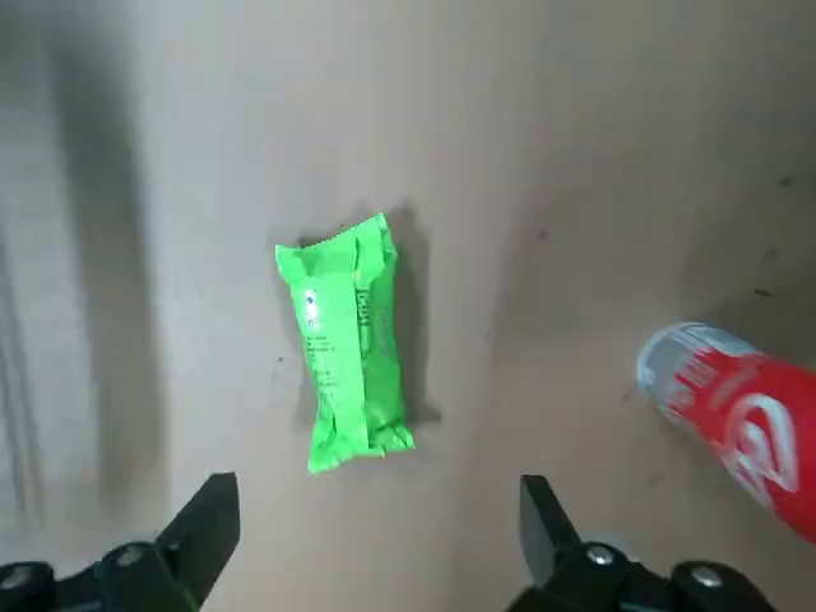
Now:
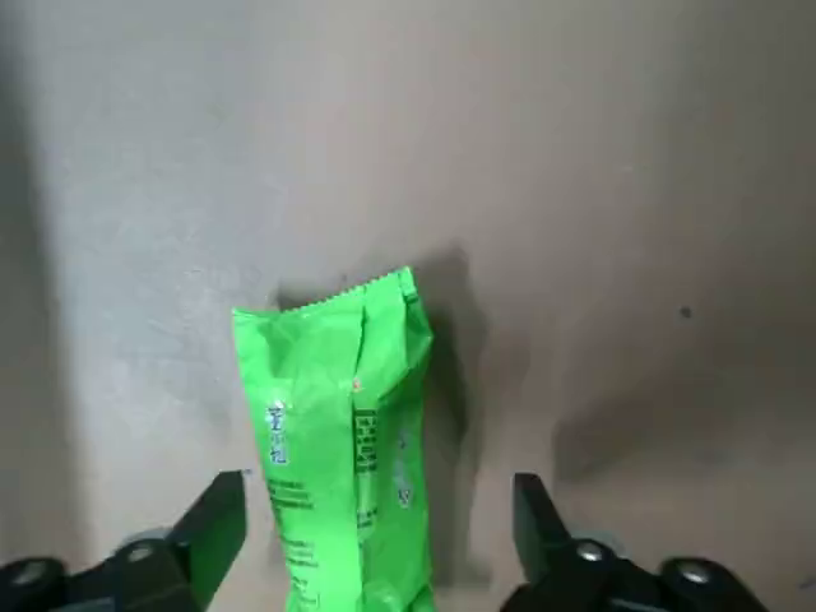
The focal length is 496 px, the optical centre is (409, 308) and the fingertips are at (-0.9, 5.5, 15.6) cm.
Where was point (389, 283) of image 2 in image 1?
[371, 223]
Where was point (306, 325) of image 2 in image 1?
[321, 253]
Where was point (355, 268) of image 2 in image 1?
[347, 219]
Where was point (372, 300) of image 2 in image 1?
[361, 233]
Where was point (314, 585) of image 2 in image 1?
[336, 397]
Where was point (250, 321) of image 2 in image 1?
[288, 251]
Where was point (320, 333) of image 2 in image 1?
[331, 255]
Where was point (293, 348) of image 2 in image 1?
[316, 264]
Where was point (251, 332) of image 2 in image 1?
[290, 255]
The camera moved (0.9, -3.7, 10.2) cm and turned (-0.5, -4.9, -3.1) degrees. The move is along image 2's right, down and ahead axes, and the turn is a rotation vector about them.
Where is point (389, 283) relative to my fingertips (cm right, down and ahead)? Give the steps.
Same point in image 1: (371, 223)
Lens distortion: small
Without the rotation = (371, 223) rotated by (0.5, 4.9, 3.1) degrees = (418, 218)
Shift in y = 218 − 283 = -65 px
Pixels from centre = 218 − 308 = -90 px
Depth = (focal length × move down − pixels from centre × move ahead) ÷ shift = (496 × (-3.7) − (-90) × 10.2) ÷ (-65) = (-1835.2 − (-918)) ÷ (-65) = -917.2 ÷ (-65) = 14.1 cm
Right of the camera = (x − centre x) × depth ÷ focal length = (389 − 409) × 14.1 ÷ 496 = -0.6 cm
Down from the camera = (y − centre y) × depth ÷ focal length = (283 − 308) × 14.1 ÷ 496 = -0.7 cm
From the fingertips = (right, down, depth) − fingertips = (-0.6, -0.7, 14.1) − (-0.9, 5.5, 15.6) = (0.3, -6.2, -1.5) cm
Would the fingertips close on that exact spot? no
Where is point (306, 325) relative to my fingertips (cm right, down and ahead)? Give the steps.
Same point in image 1: (321, 253)
Lens distortion: small
Without the rotation = (321, 253) rotated by (0.5, 4.9, 3.1) degrees = (367, 246)
Shift in y = 246 − 325 = -79 px
Pixels from centre = 246 − 308 = -62 px
Depth = (focal length × move down − pixels from centre × move ahead) ÷ shift = (496 × (-3.7) − (-62) × 10.2) ÷ (-79) = (-1835.2 − (-632.4)) ÷ (-79) = -1202.8 ÷ (-79) = 15.2 cm
Right of the camera = (x − centre x) × depth ÷ focal length = (306 − 409) × 15.2 ÷ 496 = -3.2 cm
Down from the camera = (y − centre y) × depth ÷ focal length = (325 − 308) × 15.2 ÷ 496 = 0.5 cm
From the fingertips = (right, down, depth) − fingertips = (-3.2, 0.5, 15.2) − (-0.9, 5.5, 15.6) = (-2.3, -5.0, -0.4) cm
Would the fingertips close on that exact spot? no
